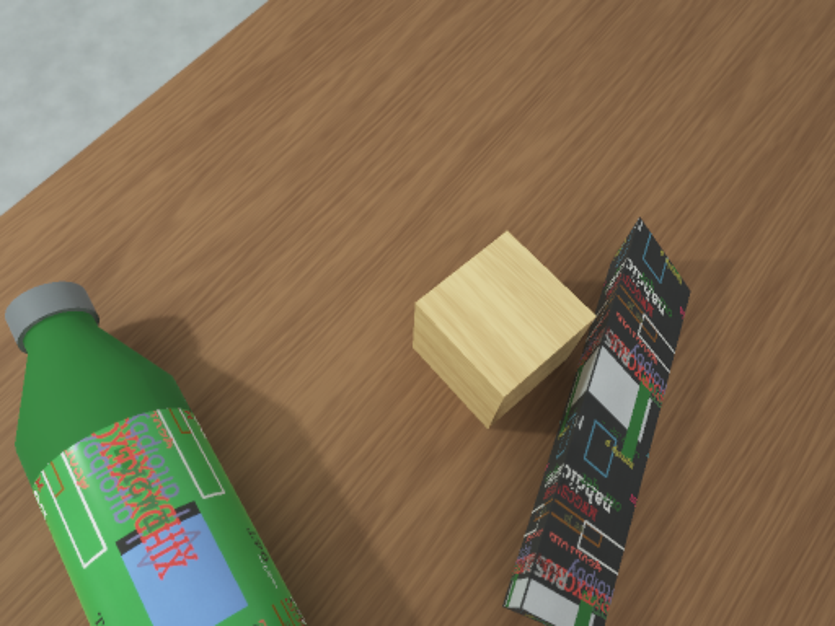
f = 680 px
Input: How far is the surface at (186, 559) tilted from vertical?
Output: 69 degrees
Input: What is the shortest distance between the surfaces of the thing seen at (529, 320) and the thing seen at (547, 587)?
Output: 0.5 cm
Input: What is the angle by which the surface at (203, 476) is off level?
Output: 58 degrees
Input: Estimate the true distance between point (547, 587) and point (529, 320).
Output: 9.2 cm
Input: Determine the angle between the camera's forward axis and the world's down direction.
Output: 23 degrees
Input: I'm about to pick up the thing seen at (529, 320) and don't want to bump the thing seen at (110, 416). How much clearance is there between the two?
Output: 8.9 cm
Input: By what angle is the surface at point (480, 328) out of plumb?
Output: 90 degrees
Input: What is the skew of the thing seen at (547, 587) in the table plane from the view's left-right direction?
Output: 68 degrees
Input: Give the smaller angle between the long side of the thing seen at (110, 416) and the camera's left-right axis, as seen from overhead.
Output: 57 degrees
